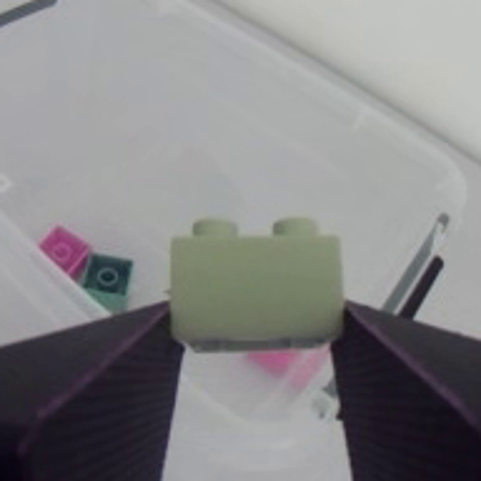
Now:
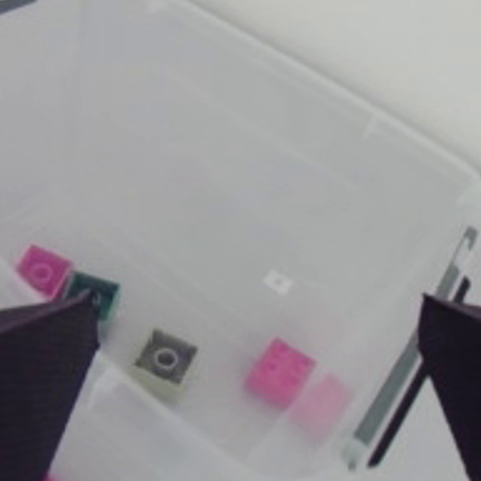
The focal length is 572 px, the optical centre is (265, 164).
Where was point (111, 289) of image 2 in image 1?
[126, 266]
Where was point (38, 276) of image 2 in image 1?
[59, 255]
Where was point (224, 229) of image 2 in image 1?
[229, 210]
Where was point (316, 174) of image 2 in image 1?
[306, 162]
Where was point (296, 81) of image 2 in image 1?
[287, 79]
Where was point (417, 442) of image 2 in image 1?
hidden
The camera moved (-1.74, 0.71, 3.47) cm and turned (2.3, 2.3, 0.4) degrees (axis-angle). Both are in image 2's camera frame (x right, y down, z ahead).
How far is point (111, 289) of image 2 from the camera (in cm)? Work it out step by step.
In image 1: (126, 266)
Lens distortion: too large to triangulate
Estimated depth ≈ 33.8 cm
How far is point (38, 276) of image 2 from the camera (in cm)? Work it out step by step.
In image 1: (59, 255)
Lens distortion: too large to triangulate
Estimated depth ≈ 33.1 cm
